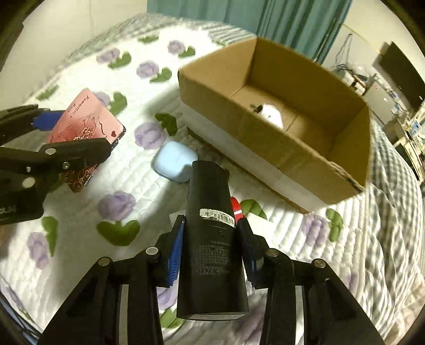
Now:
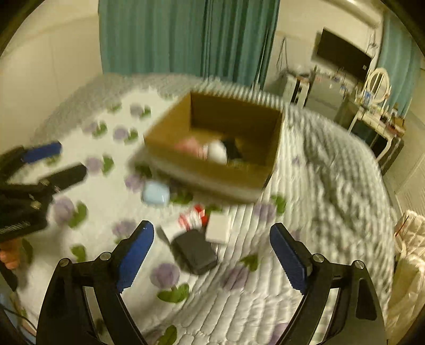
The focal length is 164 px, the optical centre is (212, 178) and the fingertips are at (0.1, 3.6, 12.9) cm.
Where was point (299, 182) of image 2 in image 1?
[360, 204]
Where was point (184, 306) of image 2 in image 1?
[175, 335]
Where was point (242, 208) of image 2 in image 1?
[289, 216]
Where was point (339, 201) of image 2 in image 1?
[391, 246]
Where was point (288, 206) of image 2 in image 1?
[343, 234]
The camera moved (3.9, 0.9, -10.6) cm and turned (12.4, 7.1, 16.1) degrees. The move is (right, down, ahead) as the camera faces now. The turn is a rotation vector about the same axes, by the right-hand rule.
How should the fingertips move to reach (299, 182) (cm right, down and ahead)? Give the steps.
Same point in image 1: (360, 204)
Lens distortion: too large to triangulate
Depth ≈ 30.8 cm
Right of the camera ≈ 18.2 cm
Down from the camera ≈ 1.0 cm
Offset = (right, down, depth) - fingertips = (18.2, 1.0, 30.8) - (0.1, 3.6, 12.9) = (18.1, -2.6, 17.9) cm
Would closing now pinch that exact spot? no
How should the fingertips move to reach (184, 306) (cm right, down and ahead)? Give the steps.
Same point in image 1: (175, 335)
Lens distortion: too large to triangulate
Depth ≈ 17.2 cm
Right of the camera ≈ -3.9 cm
Down from the camera ≈ 17.8 cm
Offset = (right, down, depth) - fingertips = (-3.9, 17.8, 17.2) - (0.1, 3.6, 12.9) = (-4.0, 14.2, 4.3) cm
Would closing now pinch that exact spot? no
